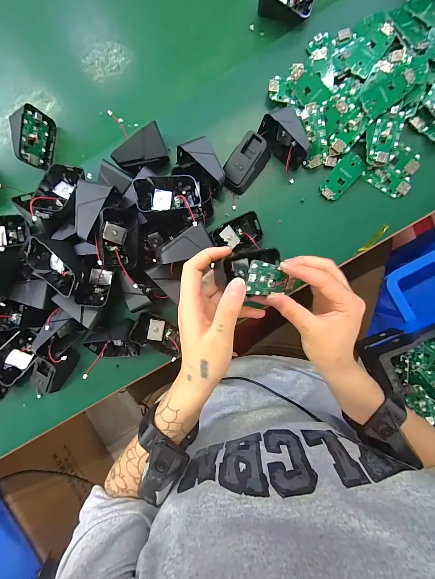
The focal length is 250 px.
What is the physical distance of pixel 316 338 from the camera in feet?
0.833

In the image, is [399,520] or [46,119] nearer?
[399,520]

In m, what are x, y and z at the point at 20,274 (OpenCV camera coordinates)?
(-0.260, -0.020, 0.335)

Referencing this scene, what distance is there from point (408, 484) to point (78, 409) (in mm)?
398

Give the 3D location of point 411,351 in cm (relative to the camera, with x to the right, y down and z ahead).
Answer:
(30.3, 9.7, 39.7)

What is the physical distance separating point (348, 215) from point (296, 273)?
0.158 meters

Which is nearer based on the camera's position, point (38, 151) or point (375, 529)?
point (375, 529)

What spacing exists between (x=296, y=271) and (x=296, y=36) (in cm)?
32.8

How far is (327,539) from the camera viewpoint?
7.03 inches

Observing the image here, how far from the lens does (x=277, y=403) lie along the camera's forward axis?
14.83 inches

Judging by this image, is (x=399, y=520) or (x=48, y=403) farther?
(x=48, y=403)

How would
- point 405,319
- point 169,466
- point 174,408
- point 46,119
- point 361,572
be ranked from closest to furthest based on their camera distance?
point 361,572, point 169,466, point 174,408, point 46,119, point 405,319

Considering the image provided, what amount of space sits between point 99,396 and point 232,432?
0.200 m

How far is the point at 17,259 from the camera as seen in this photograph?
0.328 metres

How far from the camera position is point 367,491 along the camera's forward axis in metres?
0.207

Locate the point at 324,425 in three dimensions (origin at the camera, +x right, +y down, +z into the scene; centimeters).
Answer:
(13.0, 16.6, 30.9)

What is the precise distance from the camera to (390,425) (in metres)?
0.250

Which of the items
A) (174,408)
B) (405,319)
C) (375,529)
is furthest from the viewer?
(405,319)

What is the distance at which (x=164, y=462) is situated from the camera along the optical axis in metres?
0.237

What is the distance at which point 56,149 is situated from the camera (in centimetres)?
36.0

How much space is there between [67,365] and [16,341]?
7.2 centimetres

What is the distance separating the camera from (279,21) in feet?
1.094
